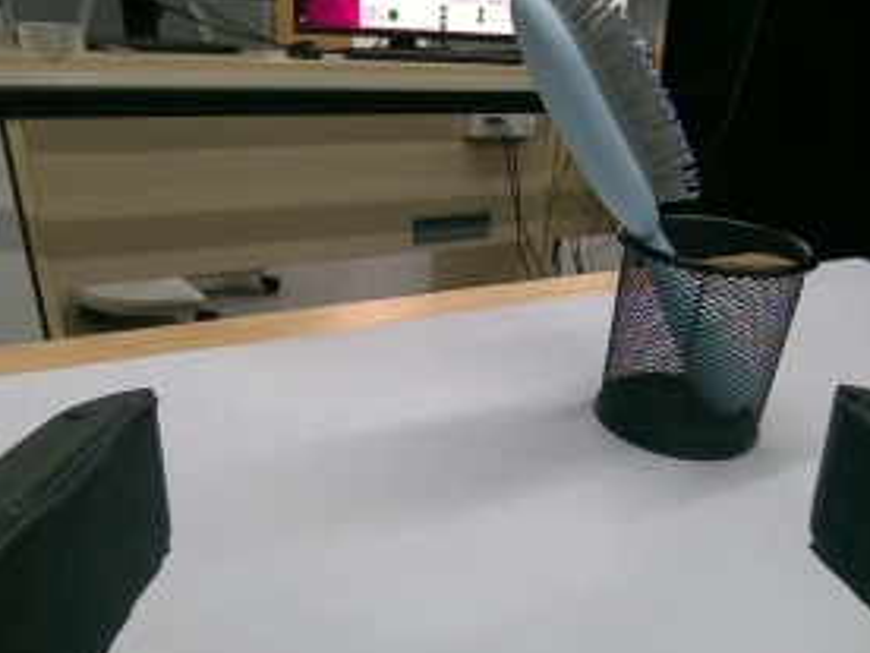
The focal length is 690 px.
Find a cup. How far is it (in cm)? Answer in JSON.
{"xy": [707, 298], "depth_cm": 29.4}
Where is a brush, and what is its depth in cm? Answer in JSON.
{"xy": [581, 45], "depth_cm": 27.2}
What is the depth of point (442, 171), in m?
1.562
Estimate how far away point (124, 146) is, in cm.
126.7
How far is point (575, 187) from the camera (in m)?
1.714
